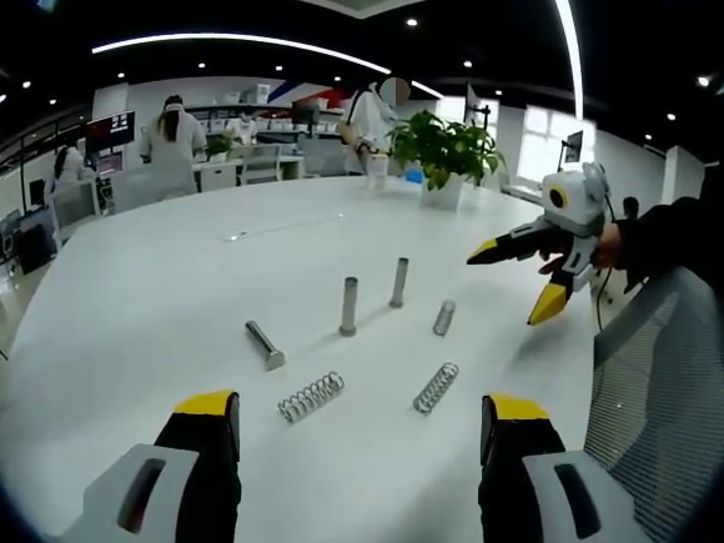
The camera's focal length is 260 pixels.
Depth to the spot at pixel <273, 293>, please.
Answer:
~30.3 cm
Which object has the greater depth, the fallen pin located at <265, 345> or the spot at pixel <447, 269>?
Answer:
the spot at pixel <447, 269>
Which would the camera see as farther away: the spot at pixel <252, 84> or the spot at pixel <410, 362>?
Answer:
the spot at pixel <252, 84>
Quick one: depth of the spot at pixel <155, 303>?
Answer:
~25.1 cm
